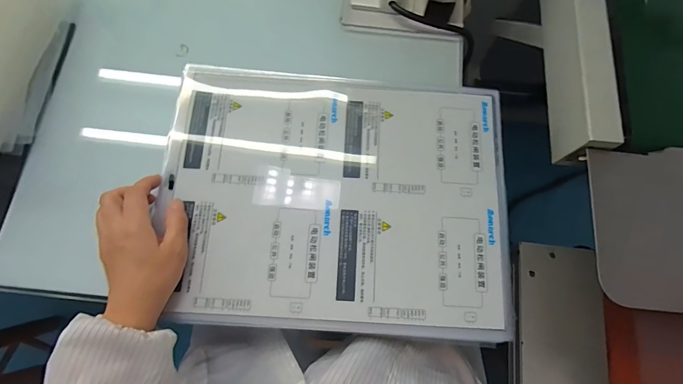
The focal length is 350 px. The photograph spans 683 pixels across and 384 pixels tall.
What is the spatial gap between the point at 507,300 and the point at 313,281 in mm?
205

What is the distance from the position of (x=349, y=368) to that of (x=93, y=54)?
0.570 m

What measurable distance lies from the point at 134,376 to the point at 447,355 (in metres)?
0.338

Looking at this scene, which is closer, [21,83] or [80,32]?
[21,83]

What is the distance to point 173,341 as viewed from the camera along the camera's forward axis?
1.094 ft

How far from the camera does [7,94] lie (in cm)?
40.8

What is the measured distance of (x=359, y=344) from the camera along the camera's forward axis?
1.193 ft

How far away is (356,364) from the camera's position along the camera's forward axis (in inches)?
13.29

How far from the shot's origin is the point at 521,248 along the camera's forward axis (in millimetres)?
696

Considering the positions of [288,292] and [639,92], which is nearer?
[288,292]

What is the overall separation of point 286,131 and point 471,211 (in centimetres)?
23.1

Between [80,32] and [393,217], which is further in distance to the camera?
[80,32]

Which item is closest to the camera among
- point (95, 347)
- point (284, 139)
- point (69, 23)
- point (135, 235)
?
point (95, 347)

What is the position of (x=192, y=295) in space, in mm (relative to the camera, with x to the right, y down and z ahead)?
(-155, 108, 369)

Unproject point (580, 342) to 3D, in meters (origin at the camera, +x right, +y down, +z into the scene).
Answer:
(0.435, 0.275, 0.635)

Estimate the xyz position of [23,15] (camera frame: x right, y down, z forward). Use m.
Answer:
(-0.385, -0.214, 0.438)

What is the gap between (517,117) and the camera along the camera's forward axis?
0.897 metres

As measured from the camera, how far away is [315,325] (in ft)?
1.193

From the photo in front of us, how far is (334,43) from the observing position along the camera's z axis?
2.339 ft

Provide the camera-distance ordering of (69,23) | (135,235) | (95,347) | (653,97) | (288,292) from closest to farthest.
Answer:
(95,347) → (135,235) → (288,292) → (69,23) → (653,97)

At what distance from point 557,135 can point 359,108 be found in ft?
0.897

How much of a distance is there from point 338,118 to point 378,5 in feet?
0.656

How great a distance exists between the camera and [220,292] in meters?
0.366
